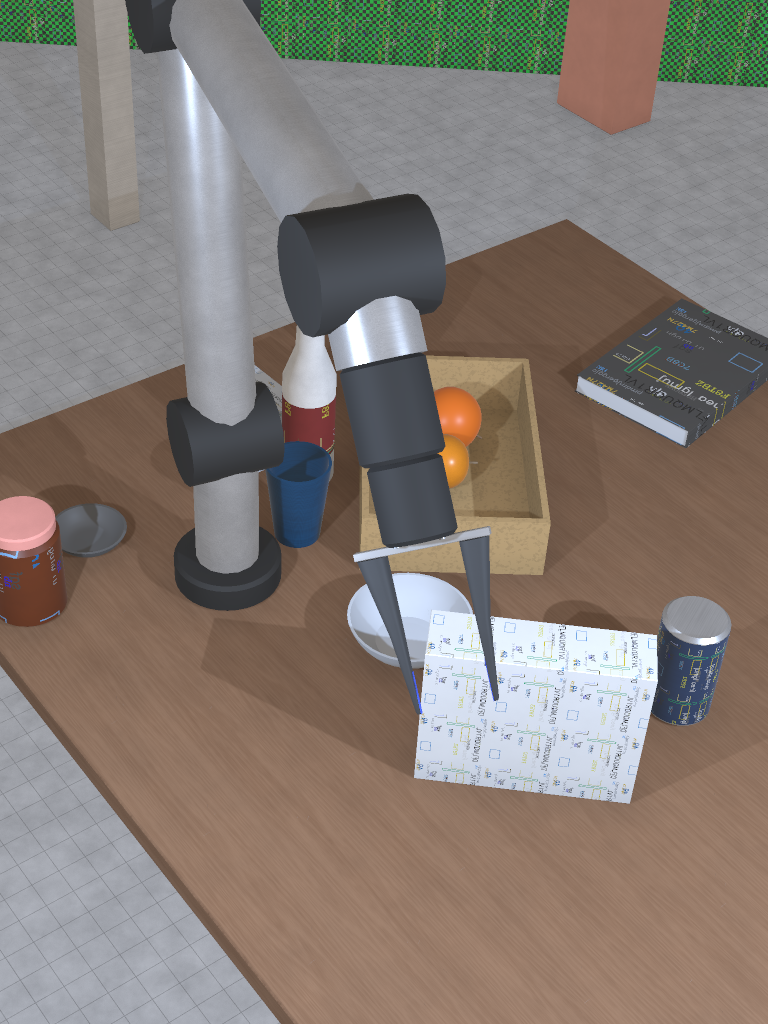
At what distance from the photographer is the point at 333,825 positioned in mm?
1479

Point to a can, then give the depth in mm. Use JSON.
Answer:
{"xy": [689, 658], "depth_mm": 1527}

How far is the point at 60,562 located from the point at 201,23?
0.590 m

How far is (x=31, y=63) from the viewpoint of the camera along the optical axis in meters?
4.734

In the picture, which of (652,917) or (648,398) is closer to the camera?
(652,917)

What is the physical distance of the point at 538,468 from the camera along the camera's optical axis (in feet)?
5.809

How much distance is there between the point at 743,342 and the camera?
206.4 cm

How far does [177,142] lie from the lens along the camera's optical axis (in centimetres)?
140.6

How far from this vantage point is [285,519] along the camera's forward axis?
173.5cm

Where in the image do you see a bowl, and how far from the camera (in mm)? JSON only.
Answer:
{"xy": [90, 529], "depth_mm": 1766}

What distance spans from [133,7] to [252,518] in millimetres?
526

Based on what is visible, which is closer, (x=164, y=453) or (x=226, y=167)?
(x=226, y=167)

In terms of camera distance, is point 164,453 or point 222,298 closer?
point 222,298

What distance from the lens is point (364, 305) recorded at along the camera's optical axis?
111.4cm

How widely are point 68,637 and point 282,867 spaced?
1.192 feet

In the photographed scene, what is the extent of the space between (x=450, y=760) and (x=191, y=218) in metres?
0.552

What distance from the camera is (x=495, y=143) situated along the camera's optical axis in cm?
449.3

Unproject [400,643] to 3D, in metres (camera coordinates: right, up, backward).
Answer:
(0.012, -0.095, -1.162)

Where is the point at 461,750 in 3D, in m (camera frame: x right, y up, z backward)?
(0.072, -0.222, -1.493)
